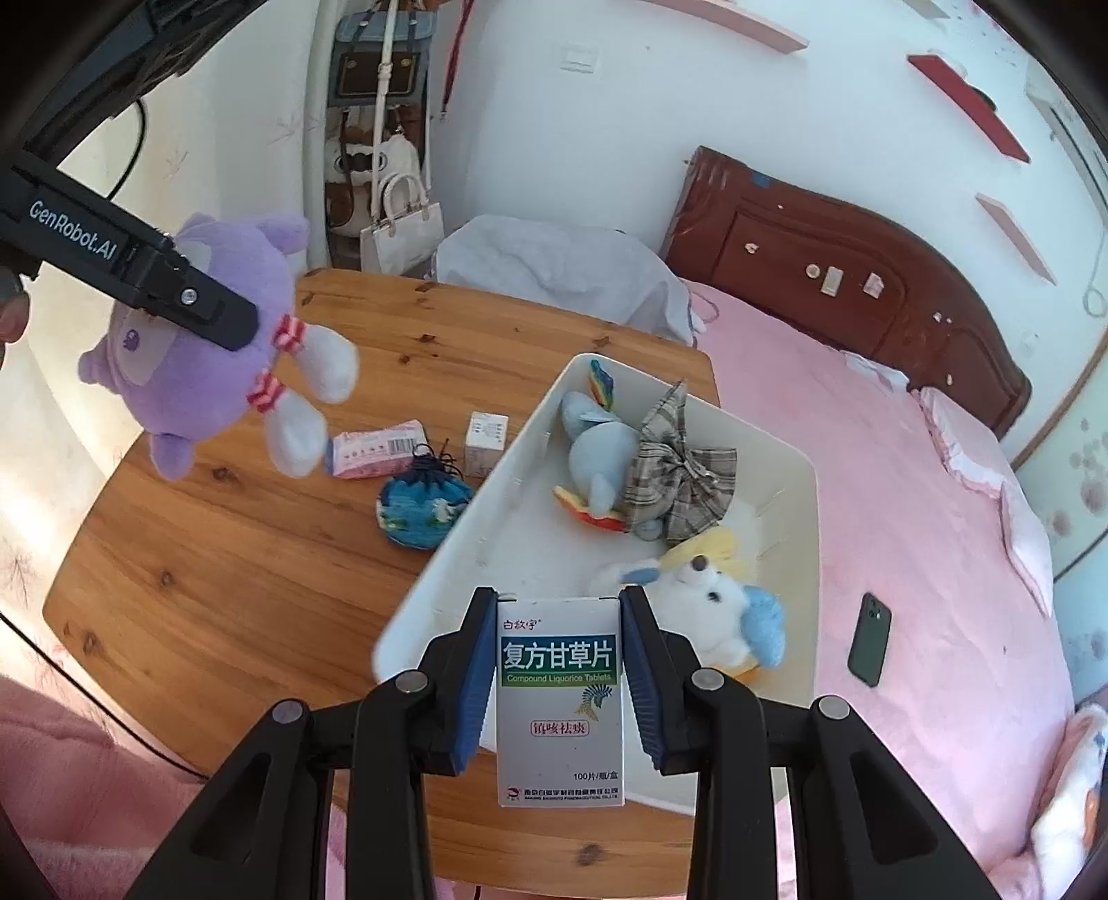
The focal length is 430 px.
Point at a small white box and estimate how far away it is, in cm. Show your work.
Position in the image: (485, 443)
Endpoints: (480, 478), (489, 413)
Apparent span = √((489 - 480)² + (478 - 413)²) = 66 px
Real span ≈ 5.5 cm
Distance = focal length × real span / apparent span = 430 × 5.5 / 66 = 35.8 cm
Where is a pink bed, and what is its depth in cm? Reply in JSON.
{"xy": [866, 484], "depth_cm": 70.0}
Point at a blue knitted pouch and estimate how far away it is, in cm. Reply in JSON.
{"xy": [424, 511], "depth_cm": 29.4}
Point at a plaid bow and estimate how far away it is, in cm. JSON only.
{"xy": [679, 471], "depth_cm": 34.3}
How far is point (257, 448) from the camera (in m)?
0.332
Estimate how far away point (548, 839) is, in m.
0.203
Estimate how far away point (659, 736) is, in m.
0.065
